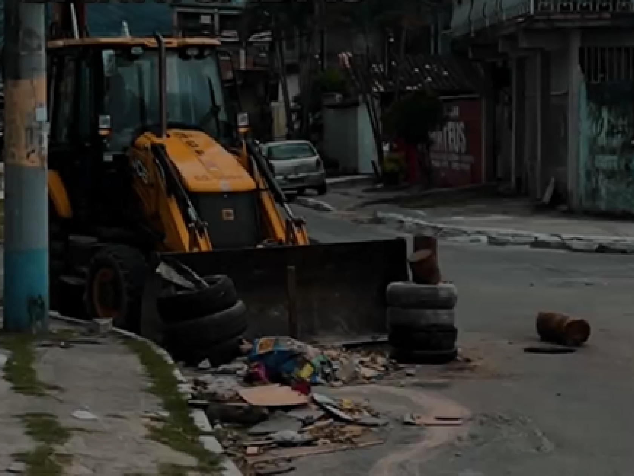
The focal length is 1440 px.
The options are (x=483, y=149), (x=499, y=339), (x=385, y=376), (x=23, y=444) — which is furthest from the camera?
(x=483, y=149)

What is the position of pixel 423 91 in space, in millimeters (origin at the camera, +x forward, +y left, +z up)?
(43169, -3211, 4409)

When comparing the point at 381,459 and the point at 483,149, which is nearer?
the point at 381,459

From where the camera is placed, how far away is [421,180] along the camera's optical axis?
146ft

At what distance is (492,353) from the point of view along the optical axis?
1317cm

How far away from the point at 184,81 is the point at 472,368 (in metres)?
4.57

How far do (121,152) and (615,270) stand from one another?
30.4 ft

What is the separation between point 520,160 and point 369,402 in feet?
87.9

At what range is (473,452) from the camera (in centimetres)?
913

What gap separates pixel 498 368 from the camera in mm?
12389

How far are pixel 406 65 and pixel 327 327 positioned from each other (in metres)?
40.0

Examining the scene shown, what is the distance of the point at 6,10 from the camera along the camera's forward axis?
41.6ft

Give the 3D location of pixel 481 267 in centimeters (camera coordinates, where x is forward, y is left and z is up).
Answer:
(2147, -247, -44)

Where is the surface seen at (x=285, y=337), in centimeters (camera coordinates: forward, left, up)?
(1263, 28, -87)

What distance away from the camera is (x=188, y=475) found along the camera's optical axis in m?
7.81

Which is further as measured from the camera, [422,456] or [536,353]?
[536,353]

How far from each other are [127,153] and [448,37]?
2999cm

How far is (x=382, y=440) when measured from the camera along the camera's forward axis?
9451mm

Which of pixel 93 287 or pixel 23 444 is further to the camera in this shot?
pixel 93 287

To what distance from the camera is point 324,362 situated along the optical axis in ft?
38.1

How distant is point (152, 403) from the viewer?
9820 millimetres

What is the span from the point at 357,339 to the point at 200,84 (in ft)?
11.4

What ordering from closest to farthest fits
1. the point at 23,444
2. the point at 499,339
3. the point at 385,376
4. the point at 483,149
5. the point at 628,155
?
the point at 23,444 → the point at 385,376 → the point at 499,339 → the point at 628,155 → the point at 483,149
